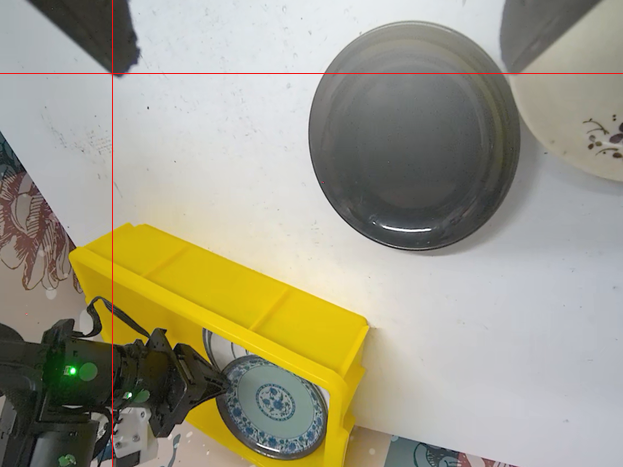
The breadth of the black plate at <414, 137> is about 6.0 inches.
